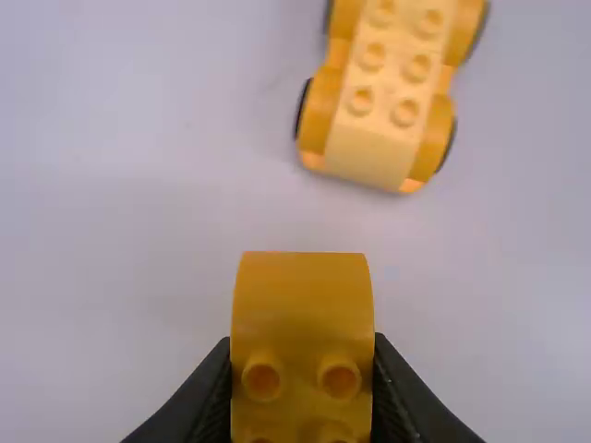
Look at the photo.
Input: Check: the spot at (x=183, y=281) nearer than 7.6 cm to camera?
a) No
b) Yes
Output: a) No
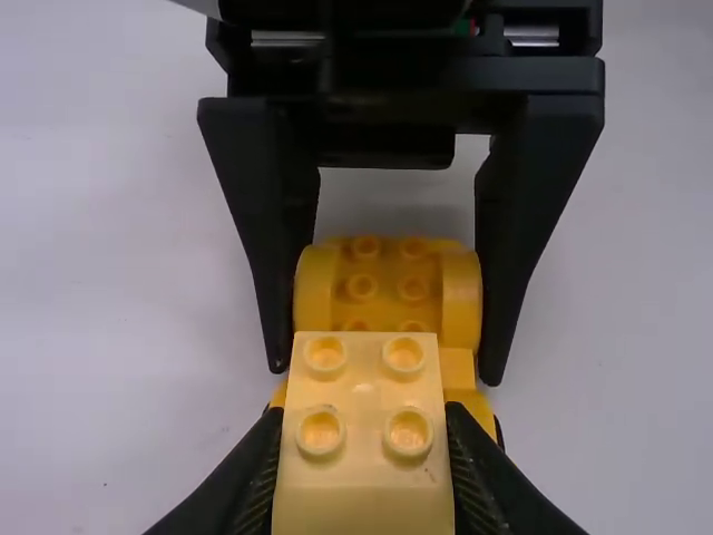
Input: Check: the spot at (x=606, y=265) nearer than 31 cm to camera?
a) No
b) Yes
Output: b) Yes
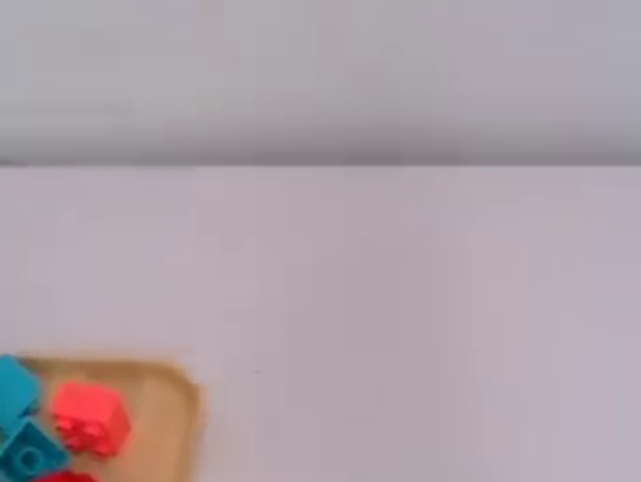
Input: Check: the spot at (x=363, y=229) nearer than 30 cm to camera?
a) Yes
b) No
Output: b) No
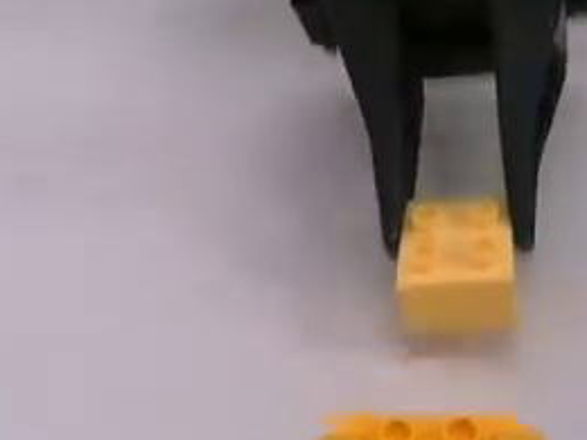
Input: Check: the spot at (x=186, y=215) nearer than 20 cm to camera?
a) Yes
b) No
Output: b) No
